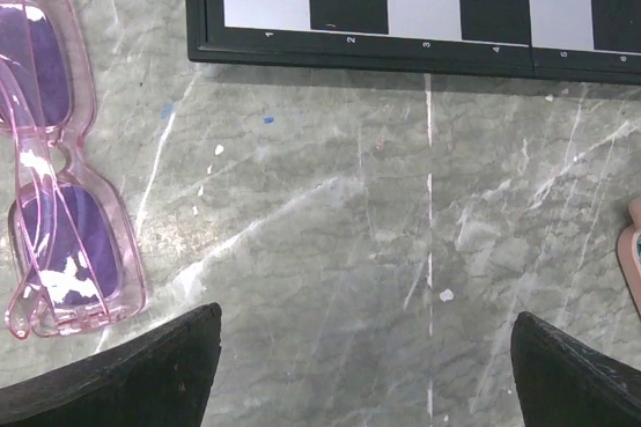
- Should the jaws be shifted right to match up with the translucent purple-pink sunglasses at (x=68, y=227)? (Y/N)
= N
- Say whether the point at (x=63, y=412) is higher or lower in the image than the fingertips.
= lower
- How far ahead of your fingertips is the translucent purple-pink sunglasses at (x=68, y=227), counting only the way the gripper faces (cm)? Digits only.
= 6
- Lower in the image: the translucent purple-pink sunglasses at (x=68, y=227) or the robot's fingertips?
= the robot's fingertips
